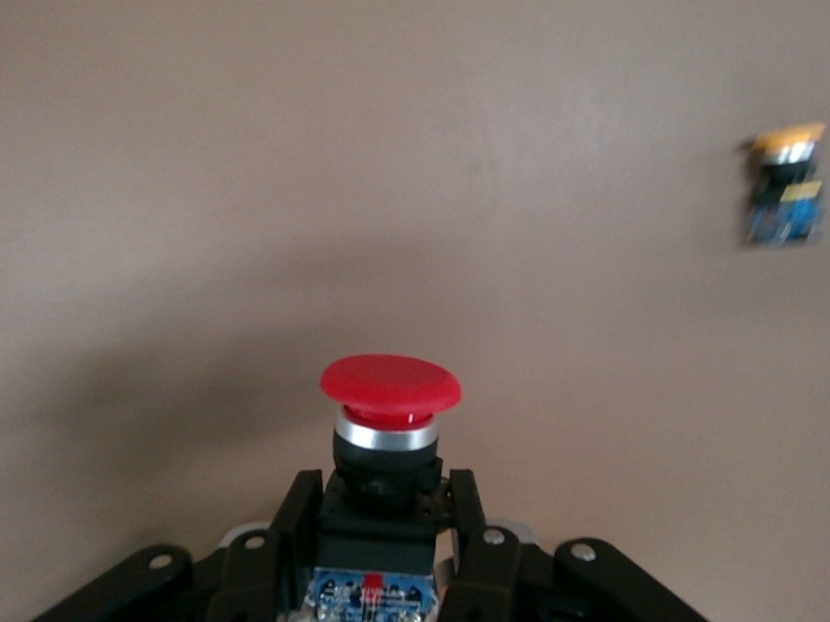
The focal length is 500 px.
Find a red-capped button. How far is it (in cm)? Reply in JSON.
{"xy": [393, 391], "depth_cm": 13.3}
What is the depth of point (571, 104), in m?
0.361
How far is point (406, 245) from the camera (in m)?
0.384
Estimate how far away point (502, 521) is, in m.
0.432
